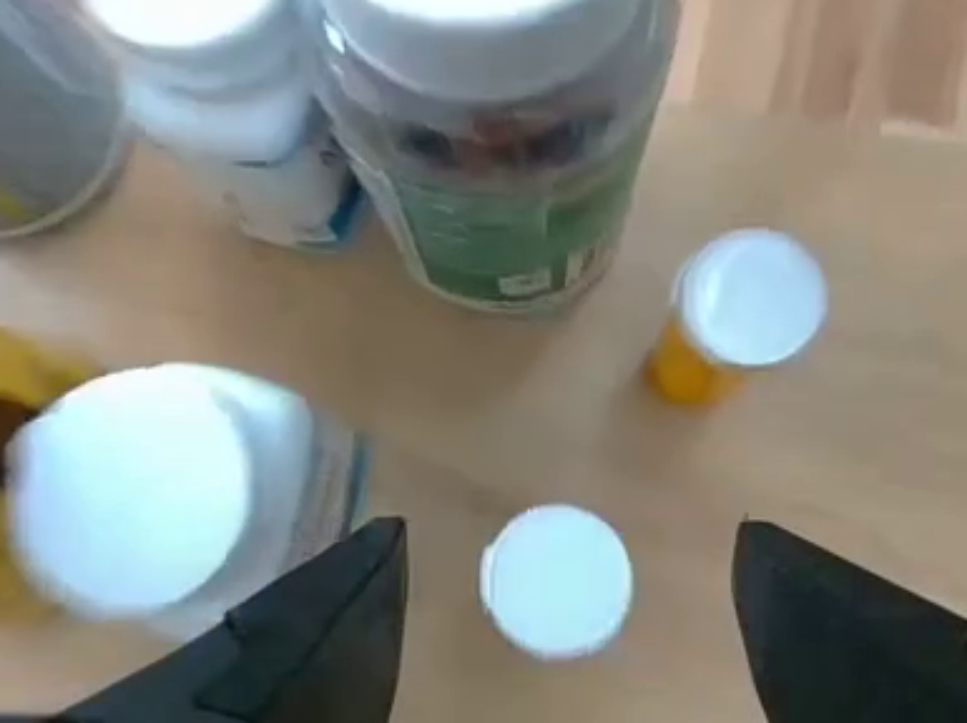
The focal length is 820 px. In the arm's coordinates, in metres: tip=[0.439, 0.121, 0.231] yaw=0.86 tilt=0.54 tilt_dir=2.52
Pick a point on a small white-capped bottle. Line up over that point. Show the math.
Small white-capped bottle: at (553, 586)
Spot straight below the gripper: (580, 563)
Offset right in the image ≈ -0.005 m
Offset up in the image ≈ -0.004 m
Image right, in the arm's axes = (cos(yaw), sin(yaw)) = (cos(0.86), sin(0.86)) = (0.652, 0.758)
Image up, in the arm's axes = (-sin(yaw), cos(yaw)) = (-0.758, 0.652)
Move = offset right * image right + offset up * image up = -0.005 * (0.652, 0.758) + (-0.004) * (-0.758, 0.652) = (0.000, -0.006) m
Goal = tip + move = (0.439, 0.121) + (0.000, -0.006) = (0.439, 0.115) m
Length of the move = sqrt(0.000^2 + (-0.006)^2) = 0.006 m
Lined up before the move (within 0.02 m)? 0.006 < 0.02, so yes
